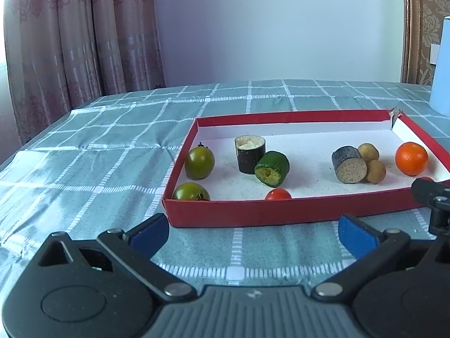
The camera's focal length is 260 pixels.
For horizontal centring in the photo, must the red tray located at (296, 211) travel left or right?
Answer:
left
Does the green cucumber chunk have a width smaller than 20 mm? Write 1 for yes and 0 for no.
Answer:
0
